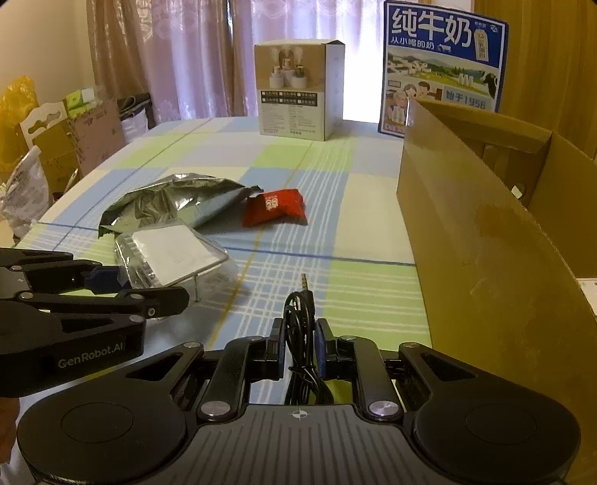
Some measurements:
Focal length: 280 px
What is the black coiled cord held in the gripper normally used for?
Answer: It is a cable with a plug like an audio jack, normally used to connect audio devices.
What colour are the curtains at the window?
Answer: The curtains are a pale pinkish purple, with a brownish section on the left.
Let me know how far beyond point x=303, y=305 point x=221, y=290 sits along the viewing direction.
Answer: 9.1 cm
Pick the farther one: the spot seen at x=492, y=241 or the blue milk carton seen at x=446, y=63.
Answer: The blue milk carton
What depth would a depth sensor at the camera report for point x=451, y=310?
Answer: 15.0 cm
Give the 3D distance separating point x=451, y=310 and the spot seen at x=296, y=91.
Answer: 41.7 cm
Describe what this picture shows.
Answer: A black gripper holds a coiled cable above a table with a checked cloth, where there are shiny packets and several boxes, while another gripper reaches in from the left near a clear plastic package.
